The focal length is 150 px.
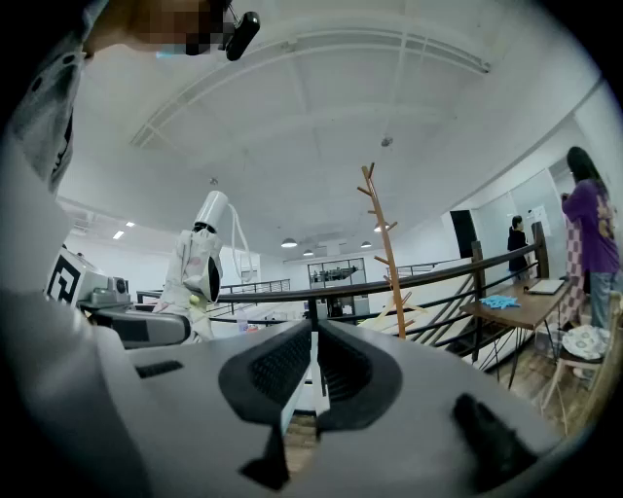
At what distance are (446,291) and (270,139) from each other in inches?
172.31

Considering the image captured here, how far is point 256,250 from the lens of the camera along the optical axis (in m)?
6.246

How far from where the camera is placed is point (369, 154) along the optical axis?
110.34 inches

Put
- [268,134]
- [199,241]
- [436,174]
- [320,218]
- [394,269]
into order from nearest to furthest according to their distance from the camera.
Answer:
[199,241] < [394,269] < [268,134] < [436,174] < [320,218]

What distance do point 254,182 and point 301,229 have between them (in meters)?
2.919

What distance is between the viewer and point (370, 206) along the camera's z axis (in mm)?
4880

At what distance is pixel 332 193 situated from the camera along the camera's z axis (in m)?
4.112

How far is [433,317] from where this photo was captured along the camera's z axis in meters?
2.116

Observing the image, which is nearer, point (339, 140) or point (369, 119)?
point (369, 119)

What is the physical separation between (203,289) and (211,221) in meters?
0.085

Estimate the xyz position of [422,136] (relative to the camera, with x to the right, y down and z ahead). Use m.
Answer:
(2.263, -2.342, 2.197)

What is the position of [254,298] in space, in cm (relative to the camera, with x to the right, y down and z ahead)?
(-47.1, 38.9, 108.3)

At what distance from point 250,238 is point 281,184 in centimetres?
294.4

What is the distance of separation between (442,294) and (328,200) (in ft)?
12.477

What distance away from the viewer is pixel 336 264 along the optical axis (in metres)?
7.823

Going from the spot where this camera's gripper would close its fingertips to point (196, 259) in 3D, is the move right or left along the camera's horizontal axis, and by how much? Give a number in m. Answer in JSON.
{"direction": "left", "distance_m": 0.110}

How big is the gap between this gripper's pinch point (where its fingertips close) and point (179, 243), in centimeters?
14.6

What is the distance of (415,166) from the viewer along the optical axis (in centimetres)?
305.7

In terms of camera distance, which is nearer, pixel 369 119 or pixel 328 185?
pixel 369 119

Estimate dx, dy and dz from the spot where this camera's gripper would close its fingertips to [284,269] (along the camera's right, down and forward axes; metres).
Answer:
(-1.570, 1.075, 7.625)

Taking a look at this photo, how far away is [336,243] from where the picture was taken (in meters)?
7.050

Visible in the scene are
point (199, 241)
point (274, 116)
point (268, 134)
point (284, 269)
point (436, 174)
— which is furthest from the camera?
point (284, 269)

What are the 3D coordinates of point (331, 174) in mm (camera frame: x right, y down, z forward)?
(429, -1853, 3424)

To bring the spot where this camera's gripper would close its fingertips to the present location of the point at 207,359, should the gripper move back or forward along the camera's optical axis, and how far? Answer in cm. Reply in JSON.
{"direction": "back", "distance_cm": 6.1}

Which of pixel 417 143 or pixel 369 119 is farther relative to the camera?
pixel 417 143

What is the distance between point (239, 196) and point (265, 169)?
118.8 cm

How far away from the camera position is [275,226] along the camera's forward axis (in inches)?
213.74
